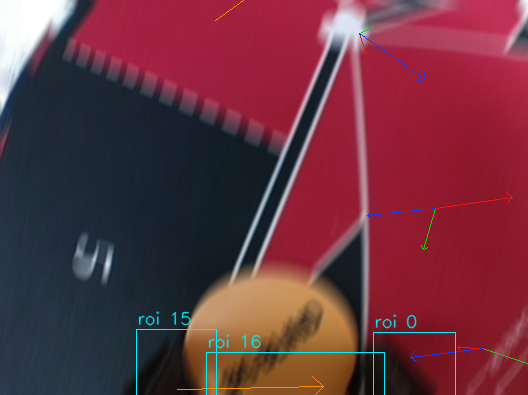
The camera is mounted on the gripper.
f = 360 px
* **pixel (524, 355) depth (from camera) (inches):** 4
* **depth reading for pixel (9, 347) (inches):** 4
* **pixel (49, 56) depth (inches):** 4
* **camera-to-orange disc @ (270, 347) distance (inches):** 4
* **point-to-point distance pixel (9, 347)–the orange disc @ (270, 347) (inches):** 4
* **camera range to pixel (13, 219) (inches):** 4
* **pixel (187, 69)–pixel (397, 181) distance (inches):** 3
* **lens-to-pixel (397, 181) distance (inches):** 4
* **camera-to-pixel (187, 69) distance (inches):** 4
